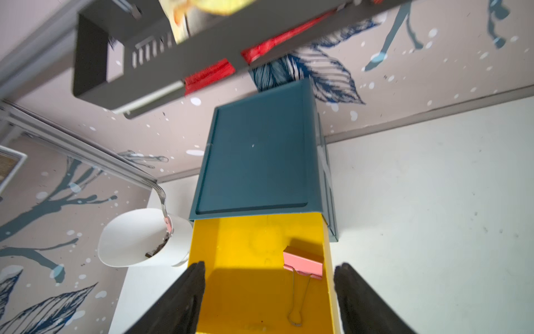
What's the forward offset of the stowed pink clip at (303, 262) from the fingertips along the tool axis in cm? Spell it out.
ten centimetres
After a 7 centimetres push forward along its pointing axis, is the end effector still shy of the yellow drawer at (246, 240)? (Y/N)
Y
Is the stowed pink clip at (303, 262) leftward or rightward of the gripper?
right
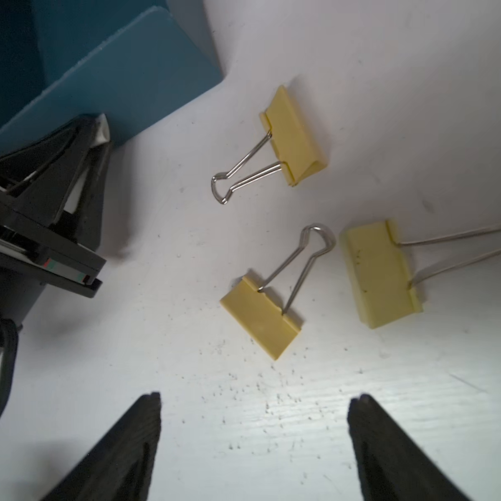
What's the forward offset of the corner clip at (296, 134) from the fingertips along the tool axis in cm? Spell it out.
twelve centimetres
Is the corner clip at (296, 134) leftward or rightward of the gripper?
right
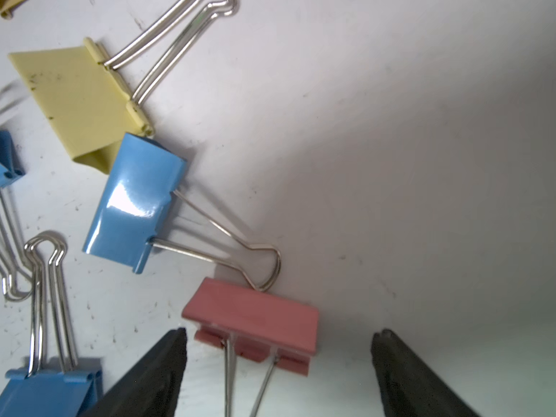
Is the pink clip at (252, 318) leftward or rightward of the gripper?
left
